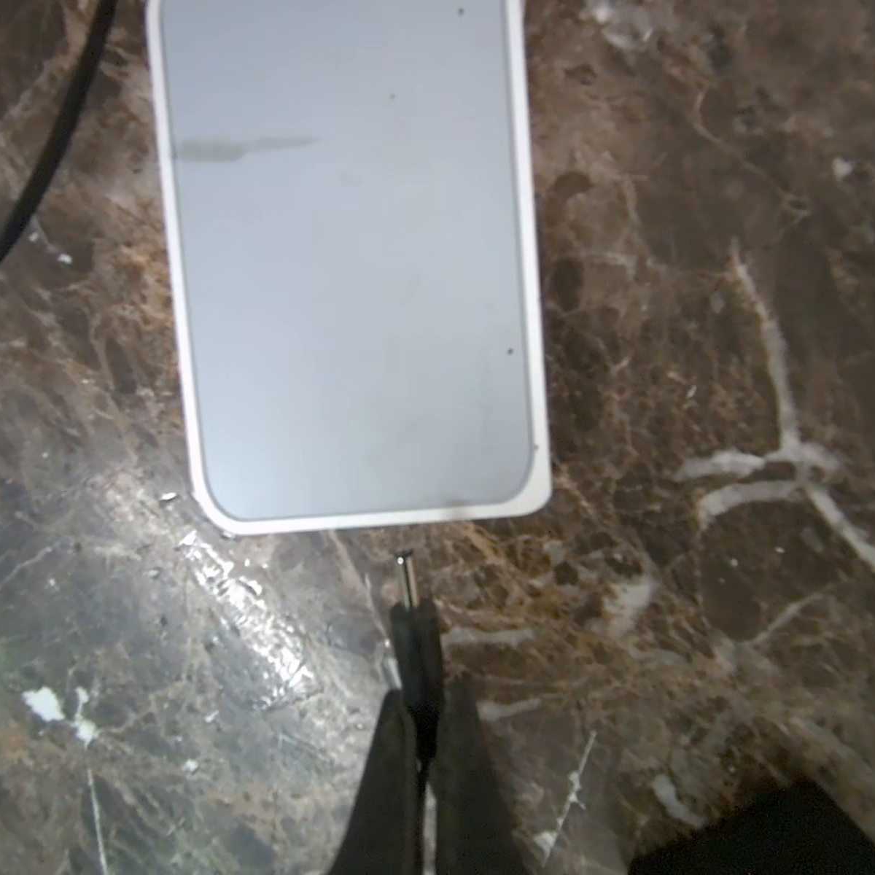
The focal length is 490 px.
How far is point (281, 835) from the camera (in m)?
0.123
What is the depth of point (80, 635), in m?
0.123
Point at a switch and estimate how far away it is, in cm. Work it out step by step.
Pixel: (348, 264)
Opposite edges: (170, 269), (536, 247)
Size in the image = sqrt((536 - 170)^2 + (269 - 247)^2) = 367 px
Physical size: about 7.0 cm
Depth = focal length * physical size / size in the image = 490 * 7.0 / 367 = 9.3 cm
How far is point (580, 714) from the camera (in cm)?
11.6
